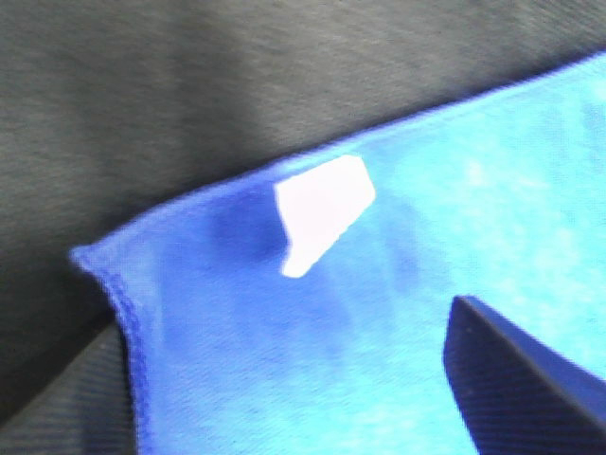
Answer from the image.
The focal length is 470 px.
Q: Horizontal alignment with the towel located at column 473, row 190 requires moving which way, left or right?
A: right
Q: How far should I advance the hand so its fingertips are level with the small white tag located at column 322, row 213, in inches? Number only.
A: 1.0
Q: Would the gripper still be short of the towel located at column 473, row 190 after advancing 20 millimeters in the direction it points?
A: yes
